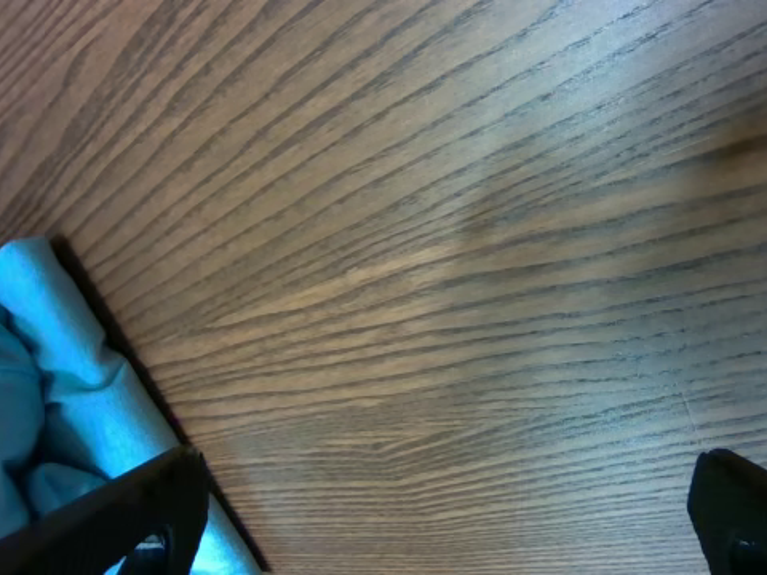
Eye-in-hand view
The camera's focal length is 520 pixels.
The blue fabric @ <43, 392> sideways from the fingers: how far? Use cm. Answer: left by 19.5 centimeters
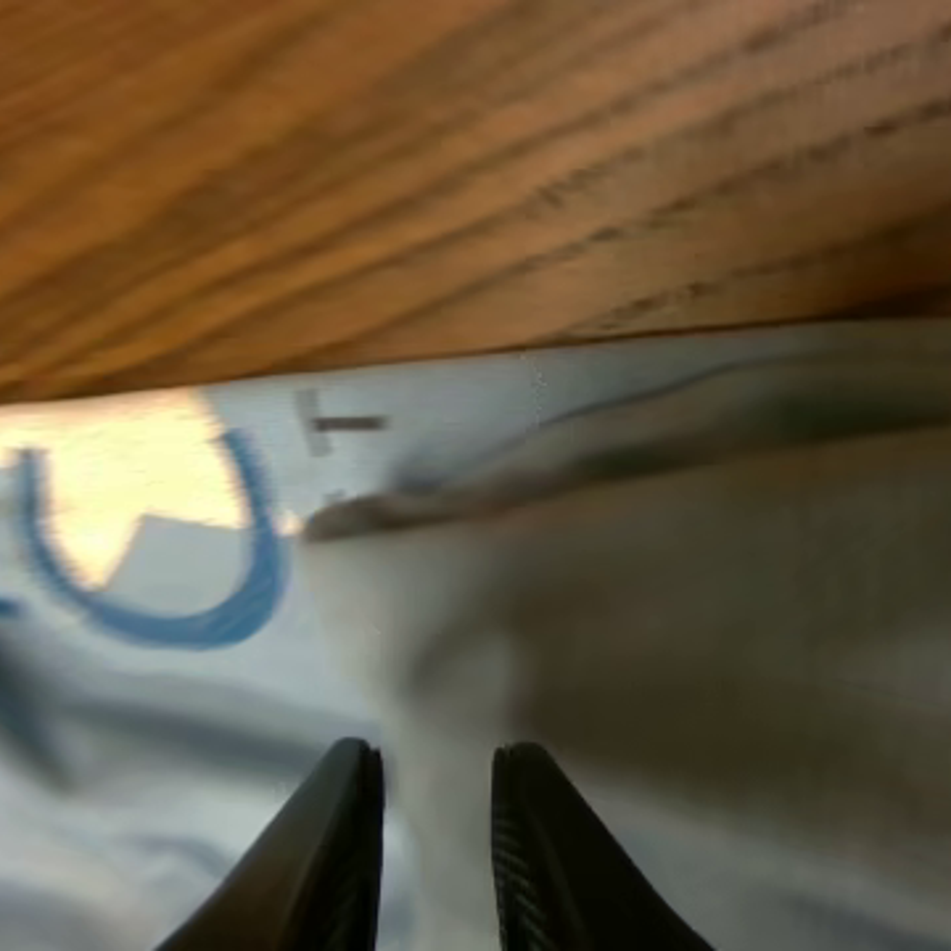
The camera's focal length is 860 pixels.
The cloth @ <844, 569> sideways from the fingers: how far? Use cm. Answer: right by 5.8 centimeters
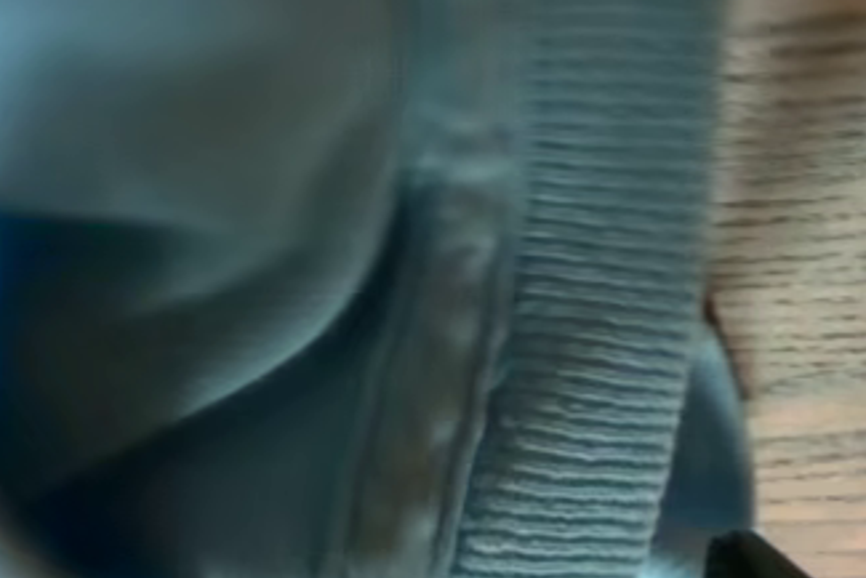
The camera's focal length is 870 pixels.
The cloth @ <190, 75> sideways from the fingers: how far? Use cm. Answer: left by 3.2 centimeters
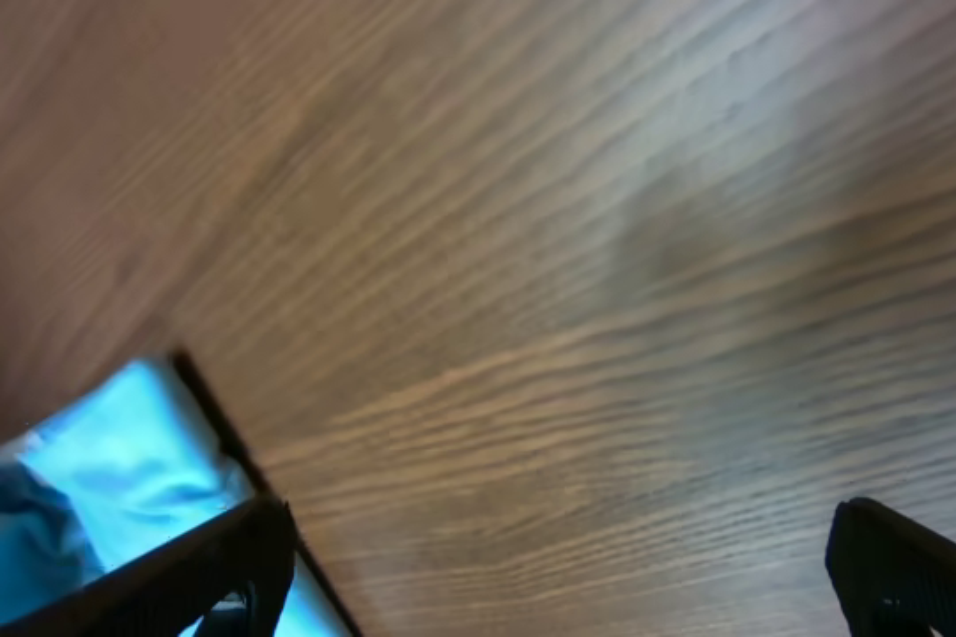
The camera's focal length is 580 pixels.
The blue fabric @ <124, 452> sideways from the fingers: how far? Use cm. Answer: left by 22.8 centimeters
